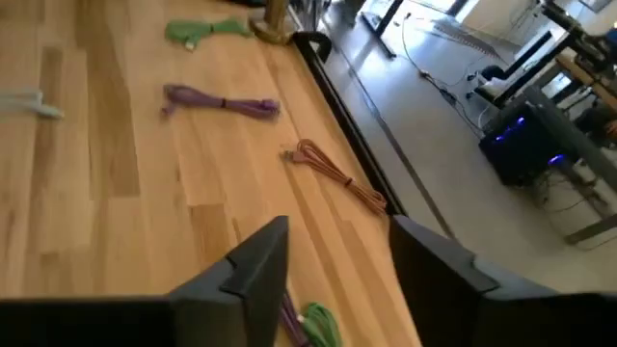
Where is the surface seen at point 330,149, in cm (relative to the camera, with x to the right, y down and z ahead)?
(2.6, -4.1, 50.4)

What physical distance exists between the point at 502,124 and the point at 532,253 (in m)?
1.10

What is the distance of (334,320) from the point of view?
33.0 centimetres

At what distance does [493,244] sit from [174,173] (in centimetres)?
222.7

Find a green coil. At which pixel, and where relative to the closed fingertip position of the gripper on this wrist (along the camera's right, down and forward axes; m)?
(320, 323), offset (-0.004, 0.133, 0.210)

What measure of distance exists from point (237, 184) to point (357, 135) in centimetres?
23.4

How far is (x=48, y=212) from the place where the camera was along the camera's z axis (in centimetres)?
28.0

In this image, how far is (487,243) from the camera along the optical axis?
6.707ft

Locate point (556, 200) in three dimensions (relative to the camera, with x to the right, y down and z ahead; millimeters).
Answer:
(2210, 224, 2819)

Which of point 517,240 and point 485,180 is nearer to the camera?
point 517,240

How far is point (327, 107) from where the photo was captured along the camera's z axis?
1.871ft

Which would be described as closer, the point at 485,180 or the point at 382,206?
the point at 382,206

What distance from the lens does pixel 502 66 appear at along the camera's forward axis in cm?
400.6

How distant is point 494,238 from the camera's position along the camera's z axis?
2102 millimetres

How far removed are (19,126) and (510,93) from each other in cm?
366.8

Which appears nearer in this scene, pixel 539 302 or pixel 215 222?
pixel 539 302

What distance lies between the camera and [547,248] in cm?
231.0

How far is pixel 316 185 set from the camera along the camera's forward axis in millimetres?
446
